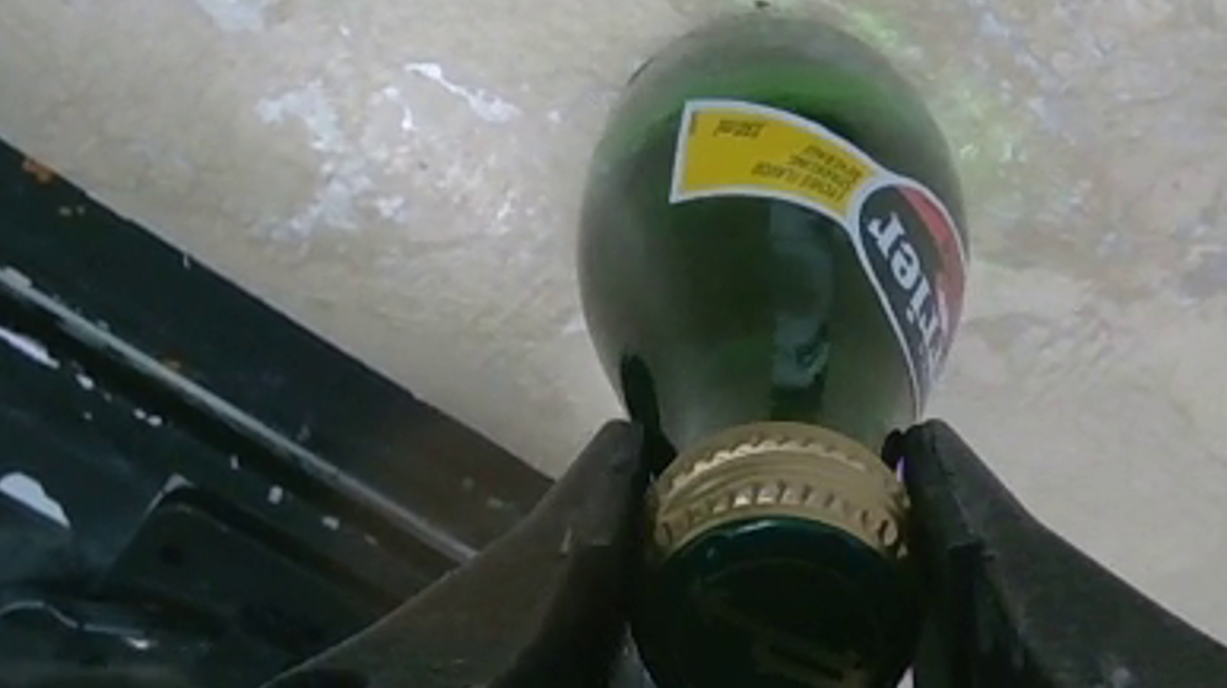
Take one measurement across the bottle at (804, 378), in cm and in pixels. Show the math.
True size ~ 4.2 cm
Opposite edges: (616, 378), (933, 378)
Size in pixels = 933 - 616 = 317 px
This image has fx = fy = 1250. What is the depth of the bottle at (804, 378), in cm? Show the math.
Depth = focal length * true size / size in pixels = 1250 * 4.2 / 317 = 16.6 cm
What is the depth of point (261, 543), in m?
0.31
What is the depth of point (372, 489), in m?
0.32
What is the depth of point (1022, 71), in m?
0.29
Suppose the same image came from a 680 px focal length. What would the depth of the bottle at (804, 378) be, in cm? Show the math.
Depth = focal length * true size / size in pixels = 680 * 4.2 / 317 = 9.0 cm
